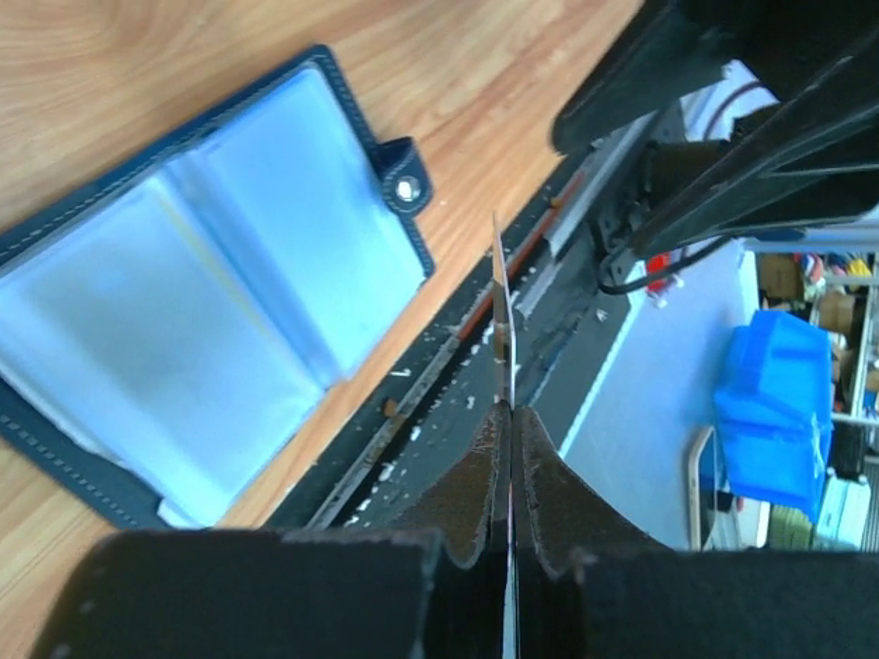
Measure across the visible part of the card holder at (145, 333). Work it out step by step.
Actual span ≈ 16.0 cm
Edges: (4, 438), (429, 186)
Span in pixels = √((429 - 4)² + (438 - 186)²) = 494 px
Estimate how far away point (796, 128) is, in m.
0.14
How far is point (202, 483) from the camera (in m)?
0.19
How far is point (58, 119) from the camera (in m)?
0.16
